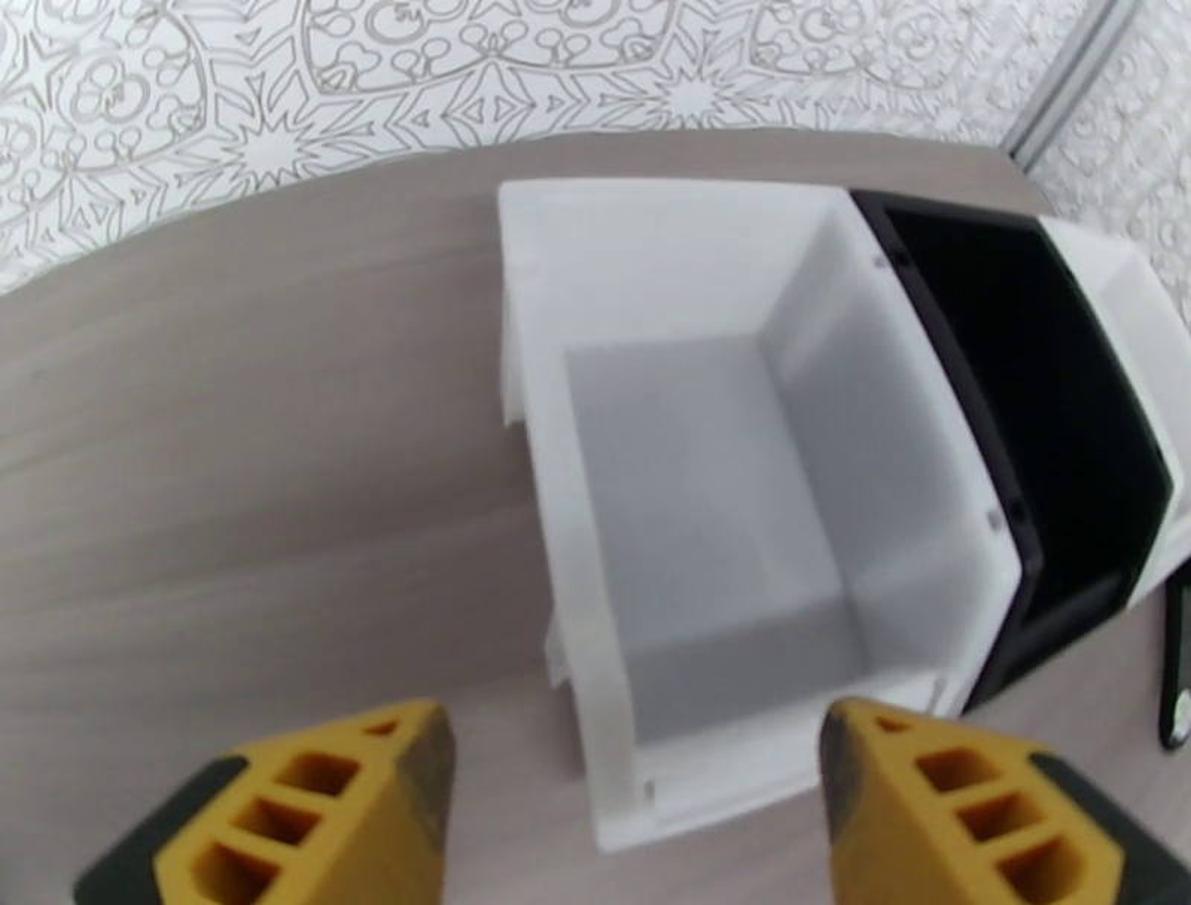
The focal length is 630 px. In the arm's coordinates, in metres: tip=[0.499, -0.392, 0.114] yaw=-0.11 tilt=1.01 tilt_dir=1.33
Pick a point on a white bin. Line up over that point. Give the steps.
White bin: pixel (700, 493)
Spot straight below the gripper: (599, 741)
Gap right in the picture ≈ 0.044 m
Gap up in the picture ≈ 0.086 m
Picture right, in the arm's axes = (cos(yaw), sin(yaw)) = (cos(-0.11), sin(-0.11)) = (0.994, -0.110)
Picture up, in the arm's axes = (-sin(yaw), cos(yaw)) = (0.110, 0.994)
Move = gap right × picture right + gap up × picture up = 0.044 × (0.994, -0.110) + 0.086 × (0.110, 0.994) = (0.053, 0.081) m
Target = tip + move = (0.499, -0.392) + (0.053, 0.081) = (0.552, -0.311) m
Length of the move = √(0.053² + 0.081²) = 0.097 m
Lined up to begin with (within 0.02 m)? 0.097 ≥ 0.02, so no
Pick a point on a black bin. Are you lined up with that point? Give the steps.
Black bin: pixel (1042, 402)
Spot straight below the gripper: (599, 741)
Gap right in the picture ≈ 0.205 m
Gap up in the picture ≈ 0.124 m
Picture right, in the arm's axes = (cos(yaw), sin(yaw)) = (cos(-0.11), sin(-0.11)) = (0.994, -0.110)
Picture up, in the arm's axes = (-sin(yaw), cos(yaw)) = (0.110, 0.994)
Move = gap right × picture right + gap up × picture up = 0.205 × (0.994, -0.110) + 0.124 × (0.110, 0.994) = (0.217, 0.101) m
Target = tip + move = (0.499, -0.392) + (0.217, 0.101) = (0.716, -0.291) m
Length of the move = √(0.217² + 0.101²) = 0.239 m
Lined up (within 0.02 m)? 0.239 ≥ 0.02, so no
